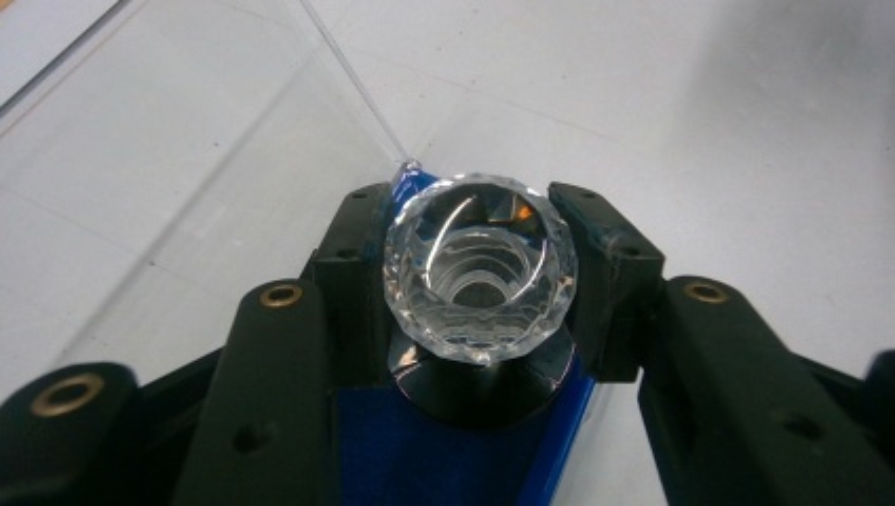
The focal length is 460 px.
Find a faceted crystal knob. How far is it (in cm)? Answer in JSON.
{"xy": [480, 266], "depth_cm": 10.0}
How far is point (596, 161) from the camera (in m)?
0.175
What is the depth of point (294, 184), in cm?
17.5
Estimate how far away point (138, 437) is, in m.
0.061
